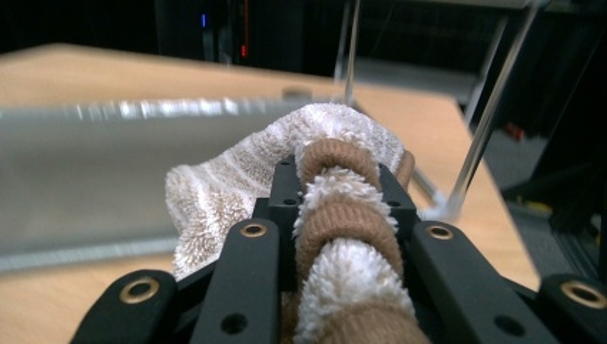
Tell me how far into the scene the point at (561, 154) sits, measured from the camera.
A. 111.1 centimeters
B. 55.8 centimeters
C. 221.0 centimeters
A. 111.1 centimeters
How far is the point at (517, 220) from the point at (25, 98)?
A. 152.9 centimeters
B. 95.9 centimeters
A. 152.9 centimeters
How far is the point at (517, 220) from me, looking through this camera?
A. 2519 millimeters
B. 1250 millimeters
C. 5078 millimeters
B. 1250 millimeters
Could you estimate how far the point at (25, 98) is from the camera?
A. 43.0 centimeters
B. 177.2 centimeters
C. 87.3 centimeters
A. 43.0 centimeters
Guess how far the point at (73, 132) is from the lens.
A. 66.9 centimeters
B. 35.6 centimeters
B. 35.6 centimeters
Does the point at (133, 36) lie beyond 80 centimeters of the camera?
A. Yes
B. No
A. Yes
